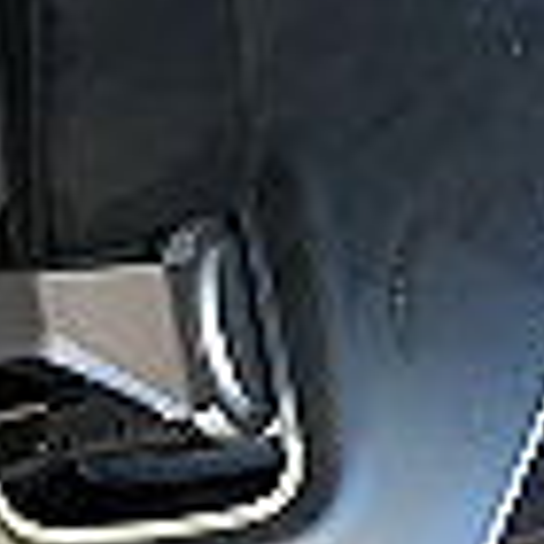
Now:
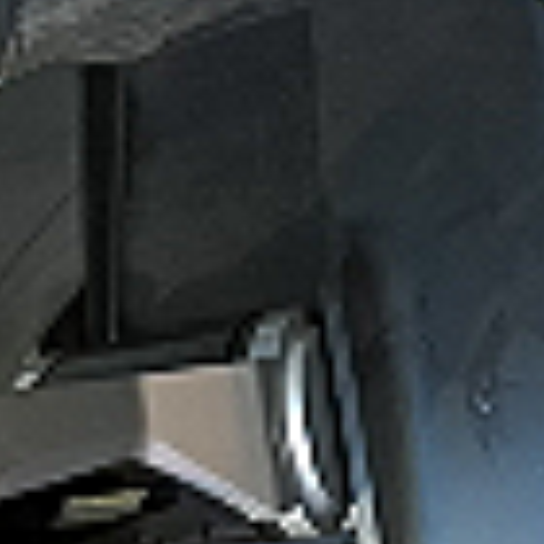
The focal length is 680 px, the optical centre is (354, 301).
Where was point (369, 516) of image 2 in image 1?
[291, 417]
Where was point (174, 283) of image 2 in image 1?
[98, 200]
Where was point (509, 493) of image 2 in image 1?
[425, 391]
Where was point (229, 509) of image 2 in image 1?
[142, 407]
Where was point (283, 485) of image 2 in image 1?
[197, 383]
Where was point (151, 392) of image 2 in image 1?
[51, 288]
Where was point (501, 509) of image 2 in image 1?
[418, 406]
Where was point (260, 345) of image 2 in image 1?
[174, 252]
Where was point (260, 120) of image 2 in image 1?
[179, 29]
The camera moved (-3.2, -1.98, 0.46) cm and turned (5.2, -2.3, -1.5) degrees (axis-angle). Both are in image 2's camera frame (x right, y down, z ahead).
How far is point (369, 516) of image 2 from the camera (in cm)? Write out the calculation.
Same point in image 1: (291, 417)
Lens distortion: small
Corrected for the turn = (291, 417) rotated by (-5.2, 2.3, 1.5) degrees = (314, 480)
Shift in x = 314 − 369 = -55 px
Pixels from centre = 314 − 354 = -40 px
Depth = (focal length × move right − pixels from centre × move ahead) ÷ shift = (680 × (-3.2) − (-40) × 0.46) ÷ (-55) = (-2176 − (-18.4)) ÷ (-55) = -2157.6 ÷ (-55) = 39.2 cm
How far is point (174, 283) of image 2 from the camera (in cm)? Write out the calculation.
Same point in image 1: (98, 200)
Lens distortion: small
Corrected for the turn = (98, 200) rotated by (-5.2, 2.3, 1.5) degrees = (133, 257)
Shift in x = 133 − 174 = -41 px
Pixels from centre = 133 − 354 = -221 px
Depth = (focal length × move right − pixels from centre × move ahead) ÷ shift = (680 × (-3.2) − (-221) × 0.46) ÷ (-41) = (-2176 − (-101.66)) ÷ (-41) = -2074.34 ÷ (-41) = 50.6 cm
